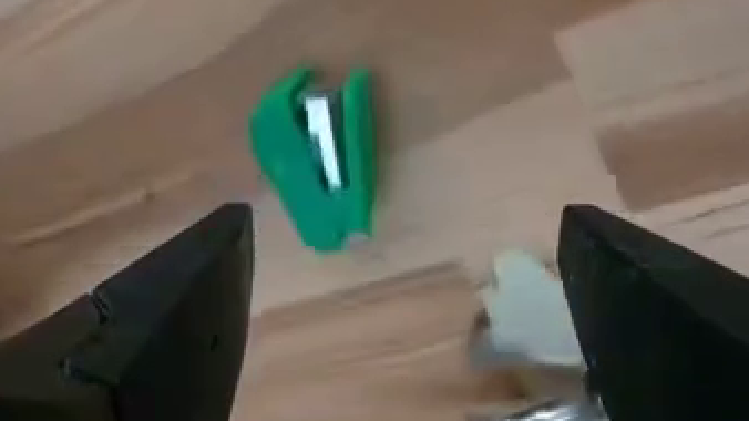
- With the camera turned upside down around its lens axis, which side of the white-grey stapler at [535, 357] would the small green staple remover at [317, 158] be on, right or left?
- right
- Which object has less sideways clearance from the picture's right border, the white-grey stapler at [535, 357] or the small green staple remover at [317, 158]?
- the white-grey stapler
